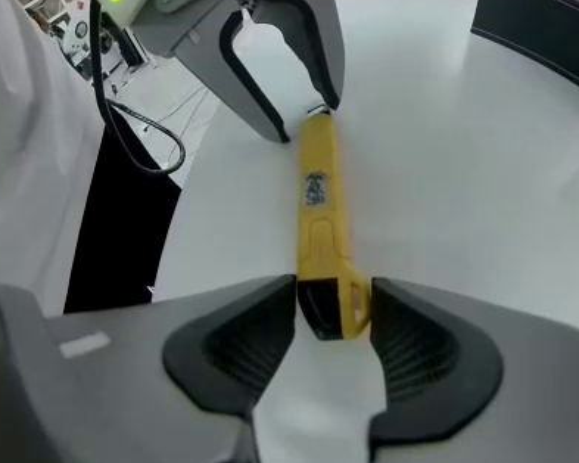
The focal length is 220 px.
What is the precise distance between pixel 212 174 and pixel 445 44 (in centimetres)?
30.2

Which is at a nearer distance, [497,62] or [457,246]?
[457,246]

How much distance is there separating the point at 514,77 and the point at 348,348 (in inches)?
11.51

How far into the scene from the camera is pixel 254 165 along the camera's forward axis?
6.54 inches

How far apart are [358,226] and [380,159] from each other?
0.052 m

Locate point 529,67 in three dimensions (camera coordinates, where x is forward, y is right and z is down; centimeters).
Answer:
(11.3, 27.5, -17.2)

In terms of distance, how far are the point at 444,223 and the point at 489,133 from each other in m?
0.092

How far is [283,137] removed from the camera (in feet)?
0.513

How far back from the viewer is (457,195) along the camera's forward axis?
0.113 m

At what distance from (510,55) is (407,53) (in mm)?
143

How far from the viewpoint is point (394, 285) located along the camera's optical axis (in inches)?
3.96

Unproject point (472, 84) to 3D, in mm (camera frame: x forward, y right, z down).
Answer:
(132, 171, -131)

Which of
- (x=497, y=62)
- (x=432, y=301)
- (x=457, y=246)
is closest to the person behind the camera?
(x=432, y=301)

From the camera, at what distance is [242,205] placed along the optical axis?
0.156m

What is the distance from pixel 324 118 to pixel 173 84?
2.342m

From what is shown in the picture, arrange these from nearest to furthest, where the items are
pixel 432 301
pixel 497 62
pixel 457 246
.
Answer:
pixel 432 301 < pixel 457 246 < pixel 497 62

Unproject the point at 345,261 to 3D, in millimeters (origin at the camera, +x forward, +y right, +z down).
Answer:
(121, 30, 17)

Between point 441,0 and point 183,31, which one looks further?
point 441,0

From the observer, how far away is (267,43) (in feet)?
0.833

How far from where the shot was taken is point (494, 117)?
0.117 metres

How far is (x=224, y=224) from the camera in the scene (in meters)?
0.154

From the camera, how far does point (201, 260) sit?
149 mm

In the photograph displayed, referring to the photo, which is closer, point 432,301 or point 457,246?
point 432,301
